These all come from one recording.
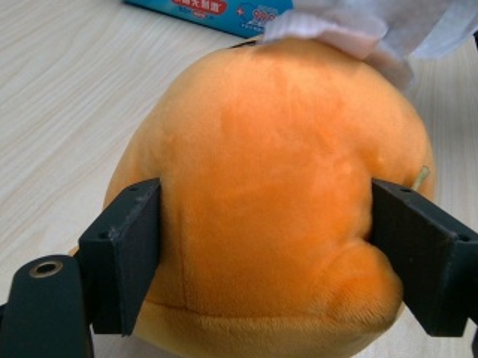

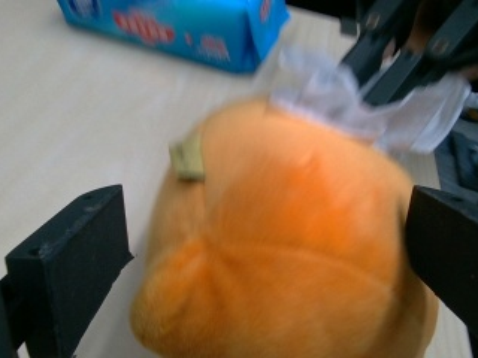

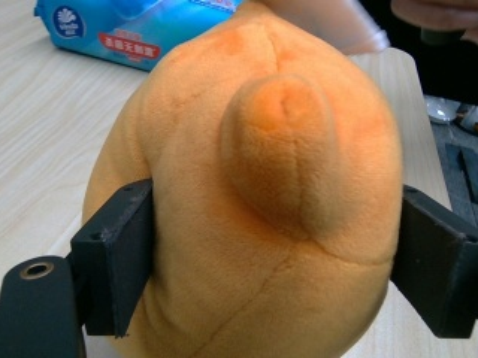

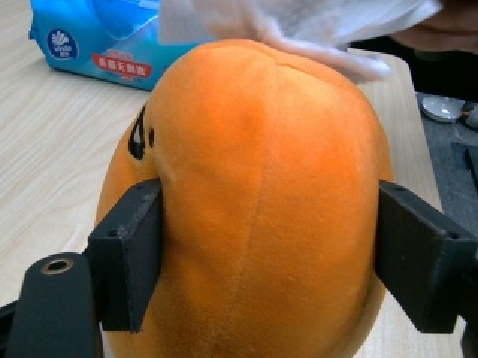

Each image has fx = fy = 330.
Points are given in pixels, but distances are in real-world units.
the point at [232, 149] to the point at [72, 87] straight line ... 29 cm
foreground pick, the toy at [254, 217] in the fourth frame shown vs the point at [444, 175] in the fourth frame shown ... The toy at [254, 217] in the fourth frame shown
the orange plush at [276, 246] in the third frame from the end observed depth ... 8 cm
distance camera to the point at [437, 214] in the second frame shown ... 8 cm
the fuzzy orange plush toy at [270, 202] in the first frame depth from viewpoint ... 8 cm
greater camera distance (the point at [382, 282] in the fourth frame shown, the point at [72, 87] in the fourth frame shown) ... The point at [72, 87] in the fourth frame shown
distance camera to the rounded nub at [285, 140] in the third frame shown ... 6 cm
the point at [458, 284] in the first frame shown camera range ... 7 cm
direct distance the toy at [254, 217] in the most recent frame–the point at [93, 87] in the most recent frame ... 29 cm
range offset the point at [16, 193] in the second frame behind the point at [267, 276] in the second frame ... 12 cm
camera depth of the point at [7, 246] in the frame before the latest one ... 17 cm
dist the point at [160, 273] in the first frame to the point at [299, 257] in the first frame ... 4 cm
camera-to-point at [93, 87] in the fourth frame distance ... 31 cm
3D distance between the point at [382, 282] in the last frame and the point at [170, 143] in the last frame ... 7 cm
